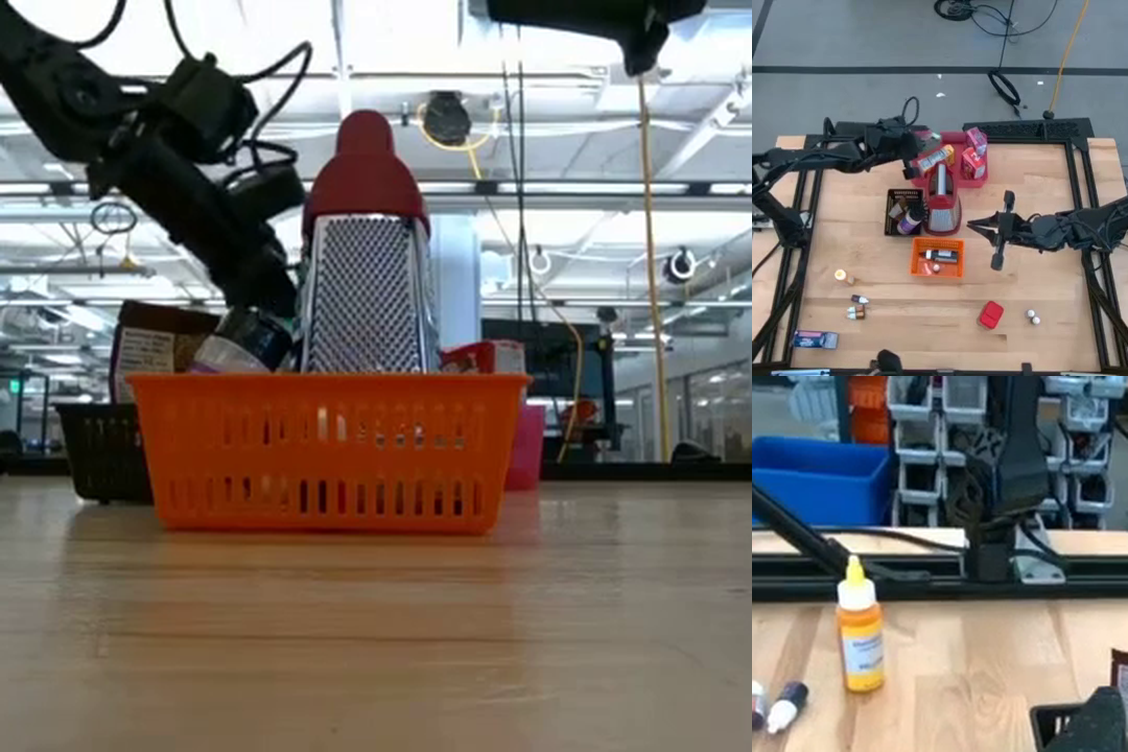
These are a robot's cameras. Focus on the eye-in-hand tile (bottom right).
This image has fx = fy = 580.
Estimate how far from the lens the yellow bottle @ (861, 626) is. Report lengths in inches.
18.7
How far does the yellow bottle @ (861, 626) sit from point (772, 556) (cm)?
24.1
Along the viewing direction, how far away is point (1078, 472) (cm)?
226.8
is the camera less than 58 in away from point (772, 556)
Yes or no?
yes
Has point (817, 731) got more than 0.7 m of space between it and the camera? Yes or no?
no
